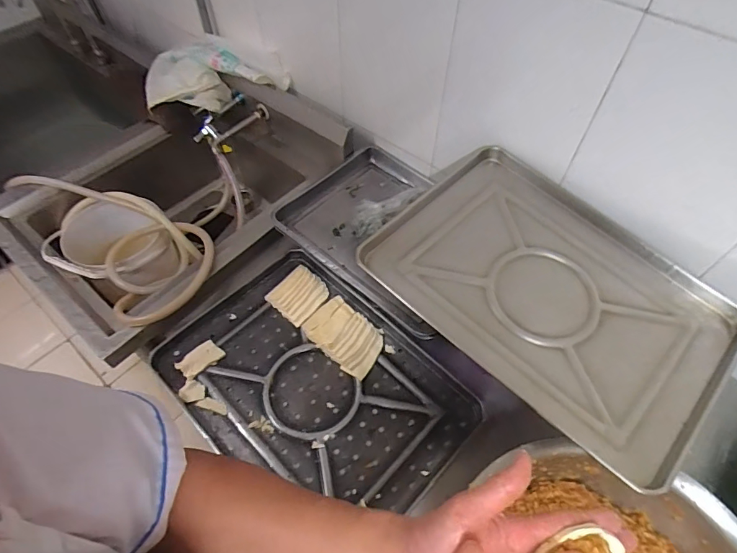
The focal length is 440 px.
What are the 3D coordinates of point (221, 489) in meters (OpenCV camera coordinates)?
(-0.134, 0.195, 0.398)

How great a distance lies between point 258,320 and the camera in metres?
0.96

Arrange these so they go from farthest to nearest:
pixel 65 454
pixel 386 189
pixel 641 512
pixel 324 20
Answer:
1. pixel 324 20
2. pixel 386 189
3. pixel 641 512
4. pixel 65 454

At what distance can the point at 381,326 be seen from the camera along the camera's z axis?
3.089ft

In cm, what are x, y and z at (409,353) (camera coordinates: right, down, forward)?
(8.5, 16.2, 91.3)

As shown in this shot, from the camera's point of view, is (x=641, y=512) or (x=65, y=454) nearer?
(x=65, y=454)

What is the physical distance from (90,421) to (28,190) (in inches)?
40.53

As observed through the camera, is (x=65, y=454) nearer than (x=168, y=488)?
Yes

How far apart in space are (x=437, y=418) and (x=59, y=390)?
656mm

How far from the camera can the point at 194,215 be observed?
137.0 centimetres

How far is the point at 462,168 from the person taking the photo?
0.93 meters

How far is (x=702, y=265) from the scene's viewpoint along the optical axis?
0.80 meters

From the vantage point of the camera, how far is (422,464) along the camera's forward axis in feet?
2.62

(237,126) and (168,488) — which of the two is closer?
(168,488)

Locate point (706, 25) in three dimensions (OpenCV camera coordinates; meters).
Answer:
(0.453, -0.337, 0.584)

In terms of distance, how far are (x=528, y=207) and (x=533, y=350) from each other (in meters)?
0.31

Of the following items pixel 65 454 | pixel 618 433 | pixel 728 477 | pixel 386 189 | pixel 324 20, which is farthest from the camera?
pixel 324 20

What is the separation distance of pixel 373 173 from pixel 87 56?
1009 millimetres

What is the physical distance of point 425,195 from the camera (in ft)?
2.91

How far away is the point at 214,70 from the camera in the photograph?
3.792 ft

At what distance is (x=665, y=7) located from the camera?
597 mm

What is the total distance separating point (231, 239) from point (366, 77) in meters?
0.75

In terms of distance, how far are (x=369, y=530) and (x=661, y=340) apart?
0.62m
